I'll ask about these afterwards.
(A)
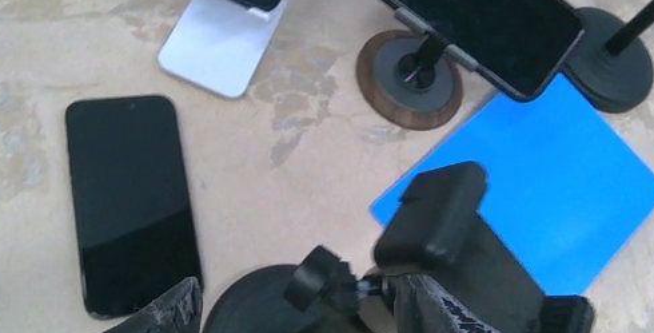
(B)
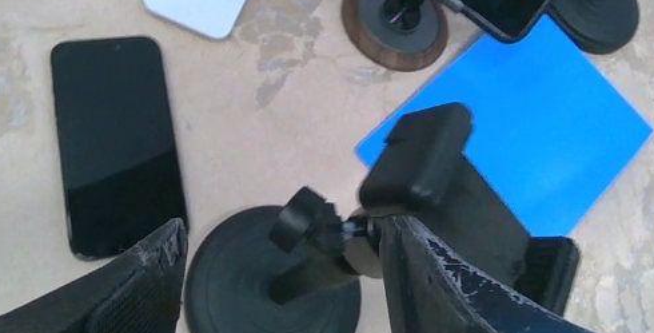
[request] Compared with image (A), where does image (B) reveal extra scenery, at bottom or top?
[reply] Bottom
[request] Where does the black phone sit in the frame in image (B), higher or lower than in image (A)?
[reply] Higher
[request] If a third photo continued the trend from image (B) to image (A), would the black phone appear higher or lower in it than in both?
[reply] Lower
